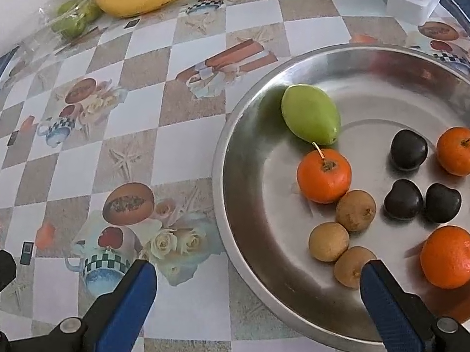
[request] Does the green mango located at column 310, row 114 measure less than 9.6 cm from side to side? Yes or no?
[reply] yes
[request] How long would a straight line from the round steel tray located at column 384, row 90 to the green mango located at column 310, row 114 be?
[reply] around 8.4 cm
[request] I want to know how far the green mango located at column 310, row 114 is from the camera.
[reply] around 20.2 cm
